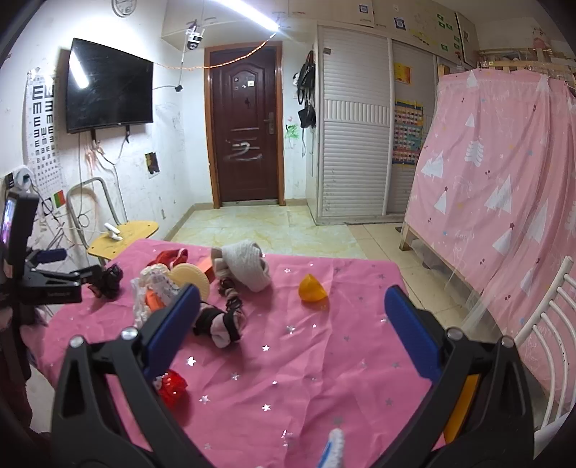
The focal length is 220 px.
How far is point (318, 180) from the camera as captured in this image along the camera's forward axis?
2009 millimetres

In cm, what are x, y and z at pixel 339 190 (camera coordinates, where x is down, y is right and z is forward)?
(-34.6, 44.8, 205.5)

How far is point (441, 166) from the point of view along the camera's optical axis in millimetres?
1215

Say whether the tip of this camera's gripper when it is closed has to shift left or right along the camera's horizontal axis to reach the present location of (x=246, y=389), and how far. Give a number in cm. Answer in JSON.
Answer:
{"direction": "left", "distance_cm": 4.6}

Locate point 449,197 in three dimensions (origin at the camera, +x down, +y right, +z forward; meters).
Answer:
(-0.189, 1.004, 1.147)

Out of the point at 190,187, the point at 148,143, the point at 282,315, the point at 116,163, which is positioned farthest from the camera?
the point at 190,187

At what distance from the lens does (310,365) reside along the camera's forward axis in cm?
20.1

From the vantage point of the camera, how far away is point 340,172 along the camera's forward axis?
197.3cm

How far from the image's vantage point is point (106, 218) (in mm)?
982

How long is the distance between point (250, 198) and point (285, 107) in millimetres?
1183

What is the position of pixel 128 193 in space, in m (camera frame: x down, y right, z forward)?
(-0.245, -1.166, 1.254)

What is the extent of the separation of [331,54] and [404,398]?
7.078 feet

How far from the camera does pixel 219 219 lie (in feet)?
7.661

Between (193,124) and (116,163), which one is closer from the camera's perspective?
(116,163)

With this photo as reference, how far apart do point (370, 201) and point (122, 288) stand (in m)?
2.155

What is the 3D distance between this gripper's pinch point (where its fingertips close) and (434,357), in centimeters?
8.8

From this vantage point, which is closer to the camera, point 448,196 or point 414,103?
point 448,196

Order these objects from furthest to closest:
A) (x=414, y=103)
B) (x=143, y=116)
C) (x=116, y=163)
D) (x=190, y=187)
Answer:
(x=190, y=187) > (x=414, y=103) > (x=143, y=116) > (x=116, y=163)

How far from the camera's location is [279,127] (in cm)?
230.5

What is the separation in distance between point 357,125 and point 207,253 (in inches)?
72.63

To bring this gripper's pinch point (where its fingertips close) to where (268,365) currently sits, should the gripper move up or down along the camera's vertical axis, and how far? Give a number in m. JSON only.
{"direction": "down", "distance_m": 0.110}

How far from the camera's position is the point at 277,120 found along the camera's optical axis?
89.15 inches

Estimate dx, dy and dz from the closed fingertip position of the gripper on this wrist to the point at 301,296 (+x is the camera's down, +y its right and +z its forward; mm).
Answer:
(58, 12, 163)

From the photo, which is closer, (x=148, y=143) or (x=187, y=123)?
(x=148, y=143)

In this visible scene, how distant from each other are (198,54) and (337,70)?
1600mm

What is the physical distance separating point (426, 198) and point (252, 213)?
177.4 cm

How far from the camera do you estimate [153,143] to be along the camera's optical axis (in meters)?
1.554
